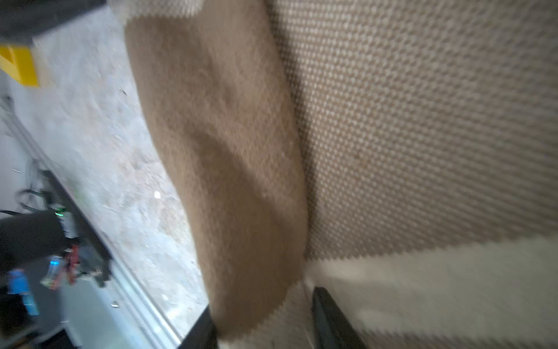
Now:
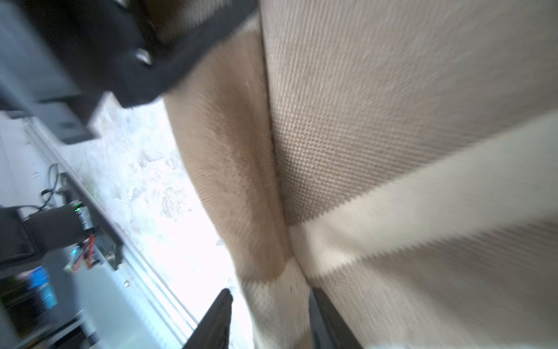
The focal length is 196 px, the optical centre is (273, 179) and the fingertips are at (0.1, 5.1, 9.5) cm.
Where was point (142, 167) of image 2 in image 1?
[137, 170]
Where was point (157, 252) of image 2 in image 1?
[153, 274]
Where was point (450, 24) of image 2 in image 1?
out of view
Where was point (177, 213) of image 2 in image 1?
[180, 231]
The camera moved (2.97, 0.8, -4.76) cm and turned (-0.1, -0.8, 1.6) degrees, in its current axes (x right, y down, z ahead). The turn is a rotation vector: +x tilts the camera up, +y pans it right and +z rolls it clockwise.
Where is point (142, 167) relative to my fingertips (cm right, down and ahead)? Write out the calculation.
Same point in image 1: (137, 170)
Lens distortion: small
Without the rotation = (137, 170) rotated by (0.1, 0.8, -1.6) degrees = (141, 173)
Shift in y = 173 - 167 = 6 px, too small to triangulate
Depth ≈ 23.5 cm
Right of the camera = (x - centre x) * depth / focal length = (142 - 273) * 23.5 / 196 = -15.7 cm
Down from the camera = (y - centre y) * depth / focal length = (167 - 179) * 23.5 / 196 = -1.4 cm
From the fingertips = (right, down, depth) - fingertips = (-15.7, -1.4, 23.5) - (0.1, 5.1, 9.5) = (-15.8, -6.5, 14.0) cm
If I closed now, would that point be between the fingertips? no
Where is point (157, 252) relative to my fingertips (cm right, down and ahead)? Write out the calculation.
Same point in image 1: (153, 274)
Lens distortion: small
Without the rotation = (153, 274) rotated by (0.1, 0.8, -1.6) degrees = (159, 276)
Shift in y = 276 - 252 = 24 px
Pixels from centre = 276 - 179 = 97 px
Depth = (focal length * move down - pixels from centre * move ahead) / shift = (196 * 0.8 - 97 * (-4.76)) / 24 = (156.8 - (-461.72)) / 24 = 618.52 / 24 = 25.8 cm
Right of the camera ≈ -15.2 cm
Down from the camera ≈ 9.0 cm
From the fingertips = (right, down, depth) - fingertips = (-15.2, 9.0, 25.8) - (0.1, 5.1, 9.5) = (-15.3, 3.9, 16.3) cm
If I closed now, would that point be between the fingertips? no
